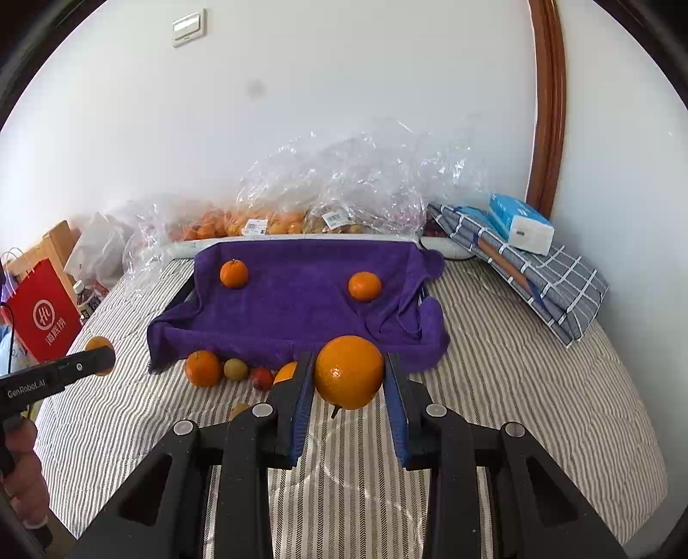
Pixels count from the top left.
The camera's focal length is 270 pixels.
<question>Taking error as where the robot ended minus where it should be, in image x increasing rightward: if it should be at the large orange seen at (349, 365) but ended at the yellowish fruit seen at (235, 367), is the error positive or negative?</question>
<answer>negative</answer>
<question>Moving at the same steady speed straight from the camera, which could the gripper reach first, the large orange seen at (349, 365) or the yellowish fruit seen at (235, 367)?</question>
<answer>the large orange</answer>
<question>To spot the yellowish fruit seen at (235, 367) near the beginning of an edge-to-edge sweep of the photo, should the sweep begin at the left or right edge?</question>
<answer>left</answer>
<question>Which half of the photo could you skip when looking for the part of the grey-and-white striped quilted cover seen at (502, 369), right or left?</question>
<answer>left</answer>
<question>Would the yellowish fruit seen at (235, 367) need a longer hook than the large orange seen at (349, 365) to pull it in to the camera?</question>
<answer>yes</answer>
